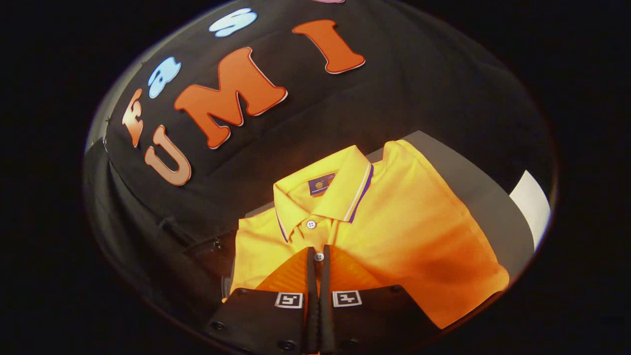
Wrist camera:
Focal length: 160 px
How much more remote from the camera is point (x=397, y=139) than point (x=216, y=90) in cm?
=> Just about 25 cm.
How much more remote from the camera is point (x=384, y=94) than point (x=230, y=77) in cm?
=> Just about 13 cm.
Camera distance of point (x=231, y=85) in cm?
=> The camera is 42 cm from point (x=231, y=85).
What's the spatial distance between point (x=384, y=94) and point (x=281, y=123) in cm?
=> My estimate is 44 cm.
